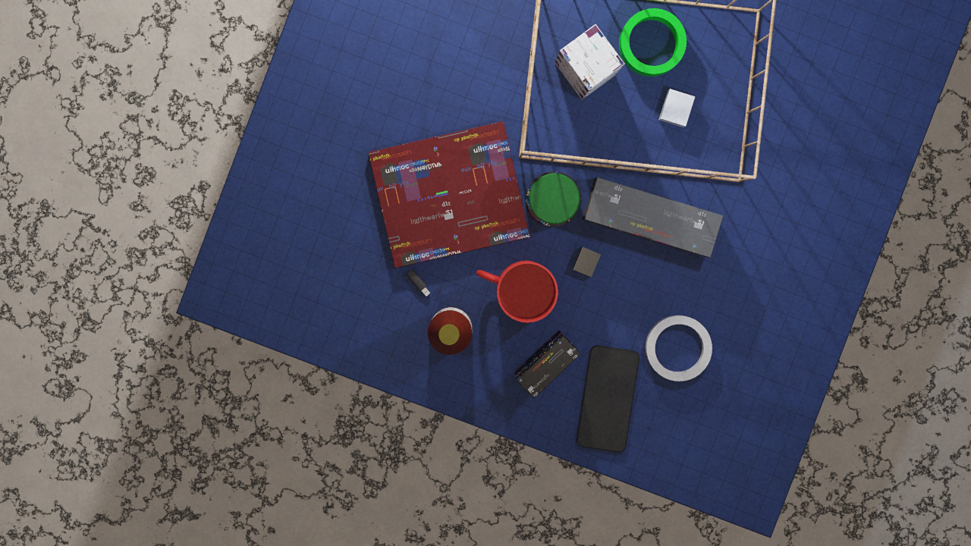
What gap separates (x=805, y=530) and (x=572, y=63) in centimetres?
123.8

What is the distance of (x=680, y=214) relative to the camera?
286.9cm

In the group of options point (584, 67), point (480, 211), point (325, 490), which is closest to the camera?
point (584, 67)

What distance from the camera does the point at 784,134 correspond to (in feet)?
9.663

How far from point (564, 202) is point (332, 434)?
93.2 centimetres

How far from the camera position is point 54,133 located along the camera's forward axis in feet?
11.643

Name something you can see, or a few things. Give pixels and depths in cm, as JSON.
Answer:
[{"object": "jar", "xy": [553, 199], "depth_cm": 283.1}]

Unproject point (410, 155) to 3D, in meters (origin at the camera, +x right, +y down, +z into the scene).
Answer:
(-0.117, -0.182, 2.923)

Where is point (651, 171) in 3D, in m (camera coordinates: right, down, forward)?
(0.259, -0.158, 2.941)

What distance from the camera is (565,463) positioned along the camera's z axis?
11.690 ft

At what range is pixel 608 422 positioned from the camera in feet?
9.667

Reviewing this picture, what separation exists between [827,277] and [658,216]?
0.977 ft

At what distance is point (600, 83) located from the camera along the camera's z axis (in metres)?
2.825

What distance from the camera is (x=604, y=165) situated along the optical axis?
9.647ft

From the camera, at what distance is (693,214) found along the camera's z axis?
112.96 inches

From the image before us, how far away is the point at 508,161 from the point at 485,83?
128mm

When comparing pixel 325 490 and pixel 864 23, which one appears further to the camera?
pixel 325 490

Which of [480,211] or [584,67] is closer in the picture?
[584,67]
